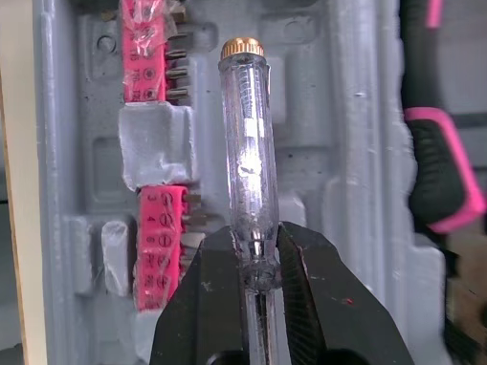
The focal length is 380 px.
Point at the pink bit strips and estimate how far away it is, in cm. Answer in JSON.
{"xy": [147, 44], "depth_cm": 13.8}
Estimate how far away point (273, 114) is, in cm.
13.9
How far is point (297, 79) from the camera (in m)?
0.137
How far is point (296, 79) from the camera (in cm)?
13.7
